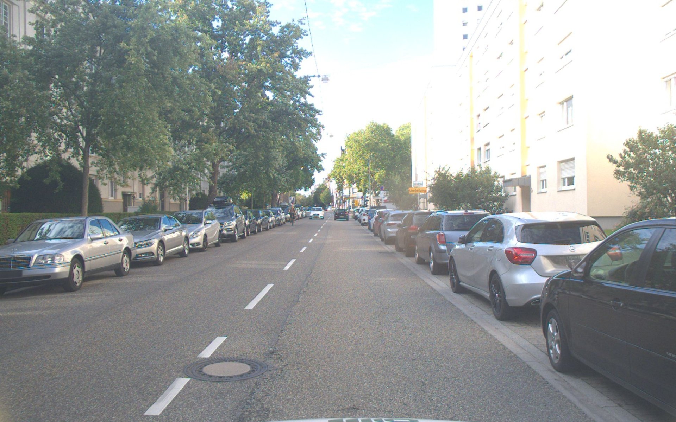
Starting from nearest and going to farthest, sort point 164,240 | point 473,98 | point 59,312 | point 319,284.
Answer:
point 59,312 → point 319,284 → point 164,240 → point 473,98

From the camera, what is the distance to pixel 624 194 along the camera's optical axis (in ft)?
78.6

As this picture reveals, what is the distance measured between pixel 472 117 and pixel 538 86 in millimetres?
22305

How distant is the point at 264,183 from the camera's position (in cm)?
6780

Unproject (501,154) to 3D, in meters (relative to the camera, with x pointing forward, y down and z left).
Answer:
(41.22, -3.67, -11.49)

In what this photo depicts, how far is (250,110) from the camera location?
50508 mm

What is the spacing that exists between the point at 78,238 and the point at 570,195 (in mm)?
21692

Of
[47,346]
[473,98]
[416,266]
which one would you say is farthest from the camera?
[473,98]

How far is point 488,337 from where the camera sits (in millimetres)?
6848

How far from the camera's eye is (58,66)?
22069 millimetres

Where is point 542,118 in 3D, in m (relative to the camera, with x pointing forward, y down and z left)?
(31.36, -4.69, -10.98)

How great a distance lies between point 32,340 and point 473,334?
5.16m

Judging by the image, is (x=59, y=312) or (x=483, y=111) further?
(x=483, y=111)

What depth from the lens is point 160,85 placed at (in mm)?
22353

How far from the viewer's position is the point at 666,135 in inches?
709

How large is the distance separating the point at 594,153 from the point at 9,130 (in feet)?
76.0

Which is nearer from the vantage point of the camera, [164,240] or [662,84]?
[164,240]

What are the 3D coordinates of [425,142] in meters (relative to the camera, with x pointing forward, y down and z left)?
(72.38, -7.89, -10.44)

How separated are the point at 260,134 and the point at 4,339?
39.7 meters

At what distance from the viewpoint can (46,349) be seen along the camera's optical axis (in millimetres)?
5918

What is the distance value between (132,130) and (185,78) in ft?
9.22

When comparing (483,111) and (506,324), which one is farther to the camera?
(483,111)

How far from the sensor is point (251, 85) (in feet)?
146
